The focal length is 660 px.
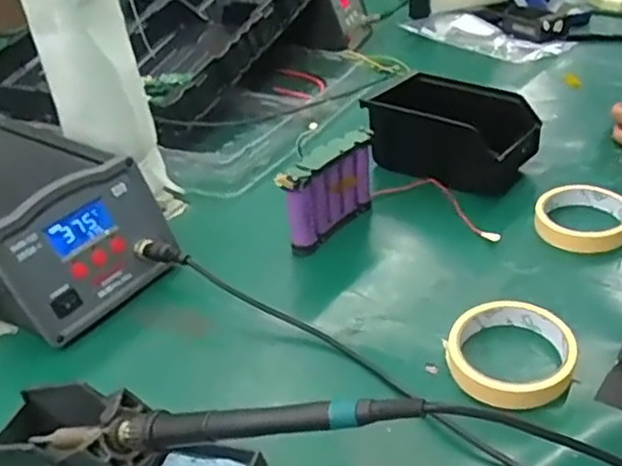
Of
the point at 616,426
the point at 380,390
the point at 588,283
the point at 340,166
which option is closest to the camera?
the point at 616,426

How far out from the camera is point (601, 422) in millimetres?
406

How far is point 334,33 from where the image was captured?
3.401 ft

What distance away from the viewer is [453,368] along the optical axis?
45.3 centimetres

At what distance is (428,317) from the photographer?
20.45 inches

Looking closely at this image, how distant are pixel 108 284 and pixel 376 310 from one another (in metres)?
0.219

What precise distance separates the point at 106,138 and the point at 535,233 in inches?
15.81

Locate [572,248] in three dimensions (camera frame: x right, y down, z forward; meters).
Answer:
(0.234, 0.014, 0.564)

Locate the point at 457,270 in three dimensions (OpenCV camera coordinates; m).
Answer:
(0.127, 0.033, 0.560)

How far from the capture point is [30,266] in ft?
1.717

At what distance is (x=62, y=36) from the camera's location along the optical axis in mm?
598

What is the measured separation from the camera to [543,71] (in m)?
0.954

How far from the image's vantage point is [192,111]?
2.578 ft

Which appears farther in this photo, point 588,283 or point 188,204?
point 188,204

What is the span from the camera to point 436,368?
1.538 ft

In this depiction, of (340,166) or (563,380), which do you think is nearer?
(563,380)

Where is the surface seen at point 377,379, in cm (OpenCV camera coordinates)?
(4.9, 10.6, 47.4)

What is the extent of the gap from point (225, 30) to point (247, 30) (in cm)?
10.3

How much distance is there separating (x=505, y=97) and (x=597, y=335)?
308 millimetres

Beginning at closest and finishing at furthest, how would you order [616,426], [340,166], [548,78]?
1. [616,426]
2. [340,166]
3. [548,78]

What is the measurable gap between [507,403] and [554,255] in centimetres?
18.8

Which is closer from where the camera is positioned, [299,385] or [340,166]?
[299,385]

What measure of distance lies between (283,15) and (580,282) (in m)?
0.579
